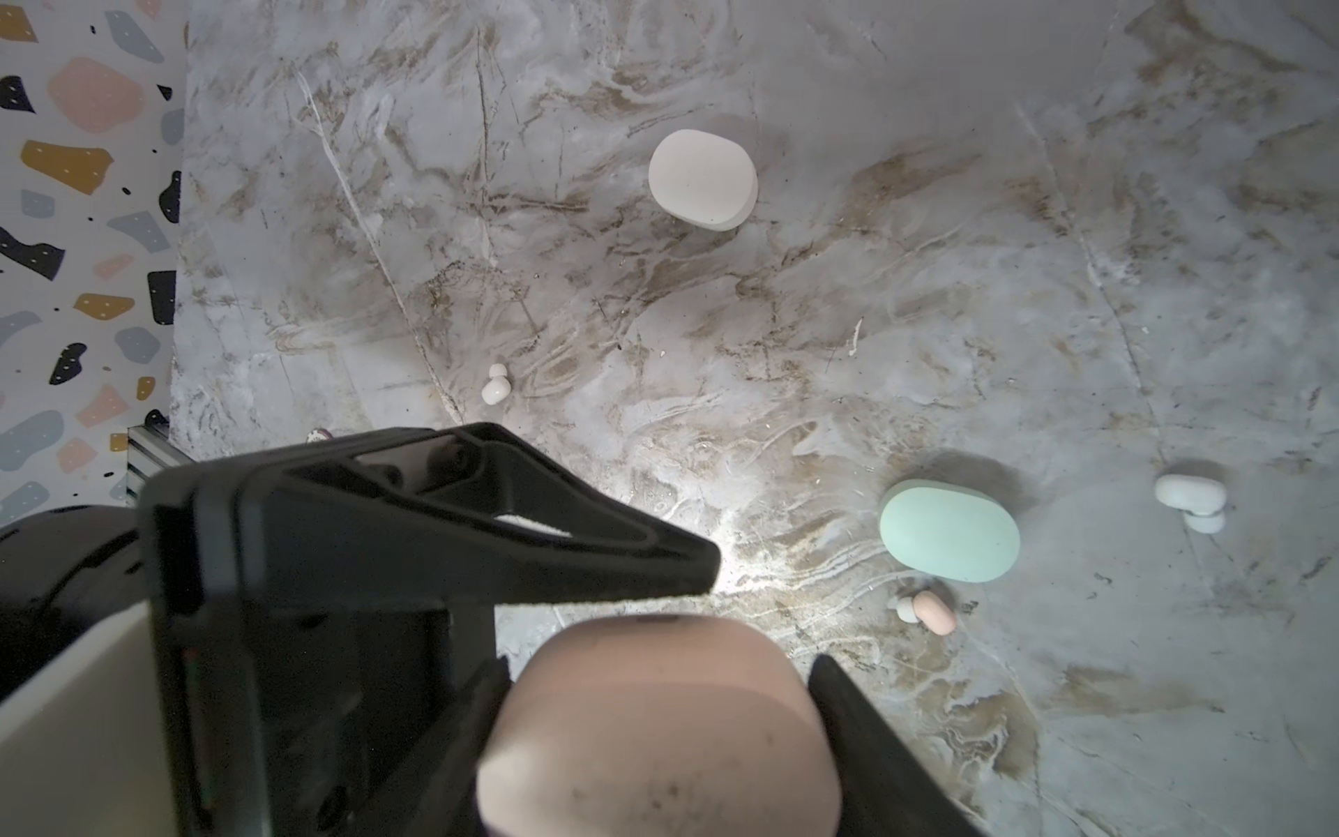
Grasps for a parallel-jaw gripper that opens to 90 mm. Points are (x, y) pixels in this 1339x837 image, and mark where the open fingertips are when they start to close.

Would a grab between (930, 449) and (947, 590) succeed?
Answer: Yes

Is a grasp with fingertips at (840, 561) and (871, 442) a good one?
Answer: No

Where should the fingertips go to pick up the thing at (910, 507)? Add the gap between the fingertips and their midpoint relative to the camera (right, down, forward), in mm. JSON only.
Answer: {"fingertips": [[929, 580], [947, 457]], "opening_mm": 62, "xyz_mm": [144, 51, 242]}

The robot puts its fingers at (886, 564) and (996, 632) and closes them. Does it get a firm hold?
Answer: No

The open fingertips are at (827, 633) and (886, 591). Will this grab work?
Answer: No

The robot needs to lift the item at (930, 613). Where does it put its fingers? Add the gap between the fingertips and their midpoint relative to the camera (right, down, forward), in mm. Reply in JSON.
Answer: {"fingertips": [[876, 619], [974, 603]], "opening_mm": 49, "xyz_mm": [142, 99, 252]}

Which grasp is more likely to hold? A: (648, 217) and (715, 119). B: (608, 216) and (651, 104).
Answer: A

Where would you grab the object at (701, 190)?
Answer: [[688, 247], [729, 127]]

